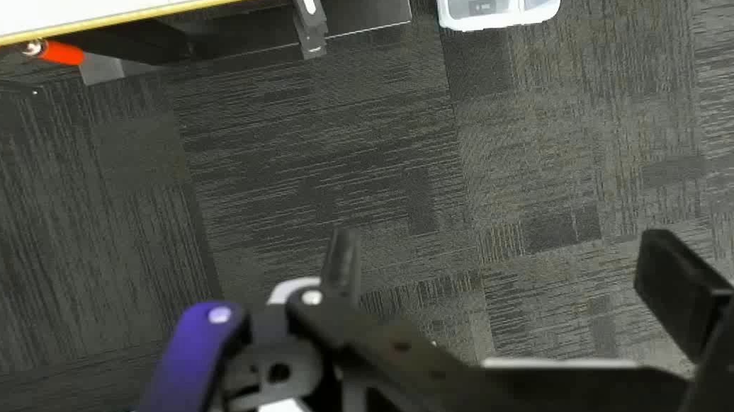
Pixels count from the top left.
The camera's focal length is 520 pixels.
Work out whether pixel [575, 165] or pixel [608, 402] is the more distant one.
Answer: Pixel [575, 165].
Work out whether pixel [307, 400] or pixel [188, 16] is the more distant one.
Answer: Pixel [188, 16].
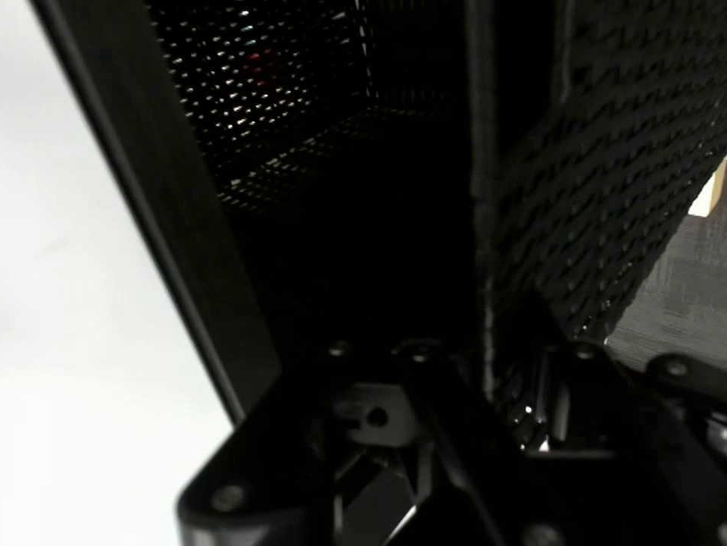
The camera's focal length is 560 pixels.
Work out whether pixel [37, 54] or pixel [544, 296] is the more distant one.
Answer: Pixel [544, 296].
